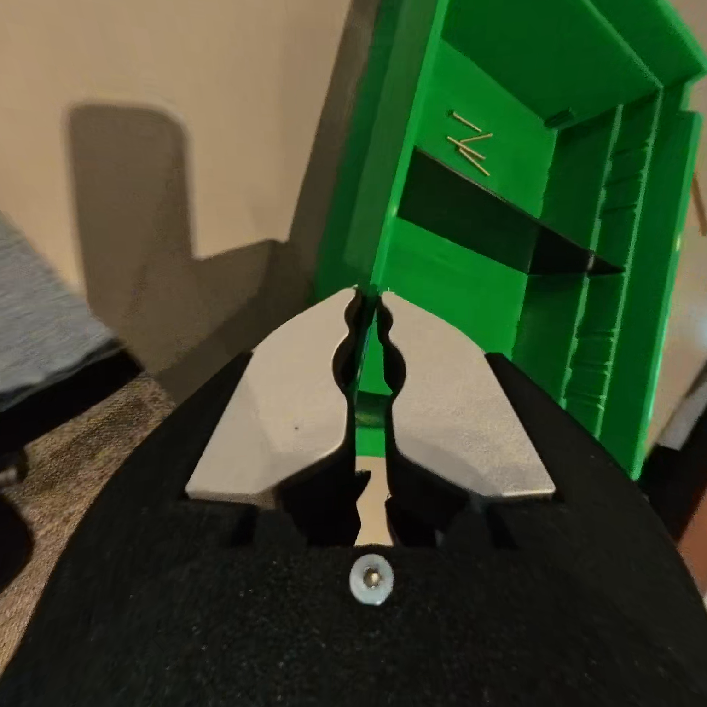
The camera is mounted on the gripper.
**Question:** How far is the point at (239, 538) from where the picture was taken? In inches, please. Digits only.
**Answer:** 2.4

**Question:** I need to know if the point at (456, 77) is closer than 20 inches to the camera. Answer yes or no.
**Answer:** Yes.

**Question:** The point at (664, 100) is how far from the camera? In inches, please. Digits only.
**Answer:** 9.3

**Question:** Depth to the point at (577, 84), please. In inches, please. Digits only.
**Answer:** 9.8

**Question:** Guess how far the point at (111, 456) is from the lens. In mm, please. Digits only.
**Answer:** 776

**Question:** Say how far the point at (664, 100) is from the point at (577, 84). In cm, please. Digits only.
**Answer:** 5.9

